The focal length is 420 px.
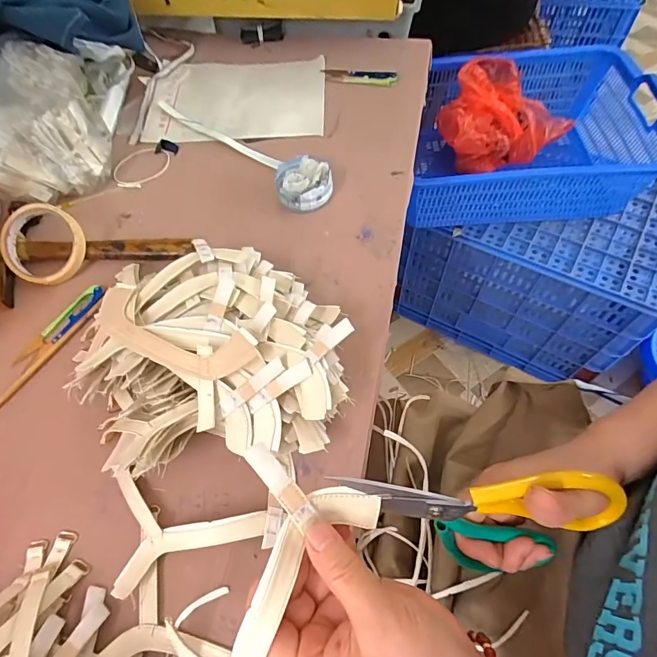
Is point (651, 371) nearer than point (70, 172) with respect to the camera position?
No

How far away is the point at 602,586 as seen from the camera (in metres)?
0.27

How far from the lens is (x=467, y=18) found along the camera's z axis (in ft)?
3.28

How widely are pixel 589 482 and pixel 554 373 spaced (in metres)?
0.96

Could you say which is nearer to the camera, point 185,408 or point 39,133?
point 185,408

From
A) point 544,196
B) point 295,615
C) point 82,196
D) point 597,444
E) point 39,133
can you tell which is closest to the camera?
point 295,615

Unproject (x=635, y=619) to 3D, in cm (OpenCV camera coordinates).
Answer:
(17.2, 16.4, 23.2)

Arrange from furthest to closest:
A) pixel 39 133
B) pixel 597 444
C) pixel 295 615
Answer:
1. pixel 39 133
2. pixel 597 444
3. pixel 295 615

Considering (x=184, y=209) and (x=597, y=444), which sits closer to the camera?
(x=597, y=444)

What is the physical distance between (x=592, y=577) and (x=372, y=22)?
77.0 cm

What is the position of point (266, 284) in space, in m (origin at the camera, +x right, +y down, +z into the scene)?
(-0.060, -0.040, 0.398)

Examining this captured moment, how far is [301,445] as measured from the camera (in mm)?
342

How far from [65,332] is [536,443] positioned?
506 millimetres

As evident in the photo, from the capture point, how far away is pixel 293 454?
37.0 centimetres

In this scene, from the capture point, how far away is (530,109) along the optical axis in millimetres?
909

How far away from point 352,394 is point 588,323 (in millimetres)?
772

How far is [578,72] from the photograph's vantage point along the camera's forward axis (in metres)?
0.99

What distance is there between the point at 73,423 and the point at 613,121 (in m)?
1.22

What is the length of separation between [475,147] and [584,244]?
0.31 m

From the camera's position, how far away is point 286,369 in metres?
0.34

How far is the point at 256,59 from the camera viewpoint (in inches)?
28.46

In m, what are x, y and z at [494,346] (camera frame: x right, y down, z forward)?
(0.453, 0.054, 1.167)

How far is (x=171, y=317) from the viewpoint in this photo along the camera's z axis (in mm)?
372
